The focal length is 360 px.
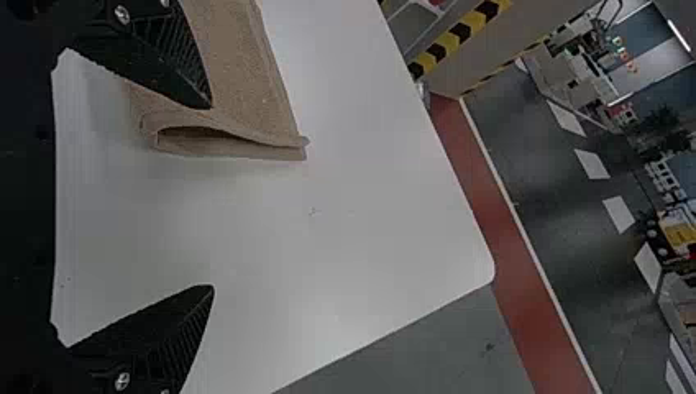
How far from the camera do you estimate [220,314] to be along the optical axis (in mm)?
255

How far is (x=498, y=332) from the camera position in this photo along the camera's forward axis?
6.586ft

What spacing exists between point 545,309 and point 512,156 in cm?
157.2

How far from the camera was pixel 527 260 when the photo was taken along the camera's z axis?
269.5 cm

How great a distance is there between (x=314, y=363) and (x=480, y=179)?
268.6 cm

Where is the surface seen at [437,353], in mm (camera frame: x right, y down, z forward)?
(383, 721, 1616)

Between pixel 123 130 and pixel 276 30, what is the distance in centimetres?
25.0

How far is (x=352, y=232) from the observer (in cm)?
38.2

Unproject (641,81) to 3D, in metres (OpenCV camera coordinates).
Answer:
(6.914, -2.748, 8.489)

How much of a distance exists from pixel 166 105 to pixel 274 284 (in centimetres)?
16.3

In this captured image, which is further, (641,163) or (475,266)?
(641,163)

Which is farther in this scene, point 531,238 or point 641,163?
point 641,163

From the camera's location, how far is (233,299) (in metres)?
0.27

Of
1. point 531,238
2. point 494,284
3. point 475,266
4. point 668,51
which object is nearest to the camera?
point 475,266

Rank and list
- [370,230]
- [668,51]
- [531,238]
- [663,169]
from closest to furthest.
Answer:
[370,230] < [531,238] < [668,51] < [663,169]

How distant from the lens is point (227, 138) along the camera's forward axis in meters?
0.30

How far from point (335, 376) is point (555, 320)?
202.7cm

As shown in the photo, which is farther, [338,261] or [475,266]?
[475,266]

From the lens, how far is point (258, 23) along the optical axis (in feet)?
1.36

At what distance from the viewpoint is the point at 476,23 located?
217.5 cm

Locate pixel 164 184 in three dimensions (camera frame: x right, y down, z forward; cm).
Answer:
(-14.3, -0.8, 26.8)

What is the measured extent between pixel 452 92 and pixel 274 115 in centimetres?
282.9

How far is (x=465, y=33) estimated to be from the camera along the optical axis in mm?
2237
